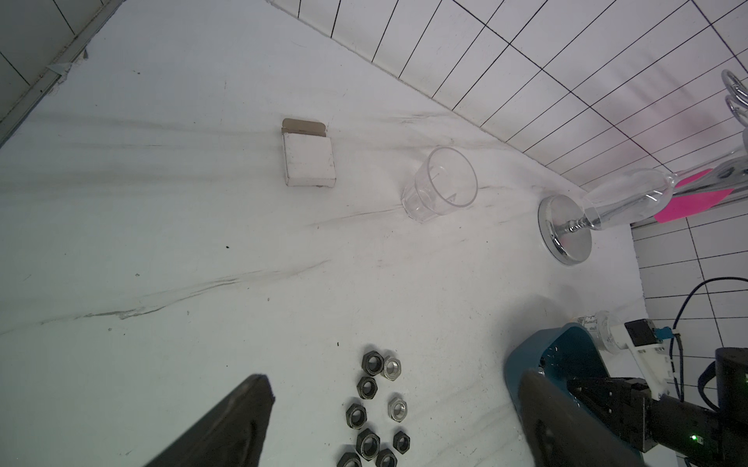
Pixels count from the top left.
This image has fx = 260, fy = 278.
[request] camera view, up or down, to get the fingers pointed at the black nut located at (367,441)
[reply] Down, in the camera frame.
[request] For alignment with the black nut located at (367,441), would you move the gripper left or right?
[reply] Left, that's it.
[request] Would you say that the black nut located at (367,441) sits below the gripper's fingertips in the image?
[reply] Yes.
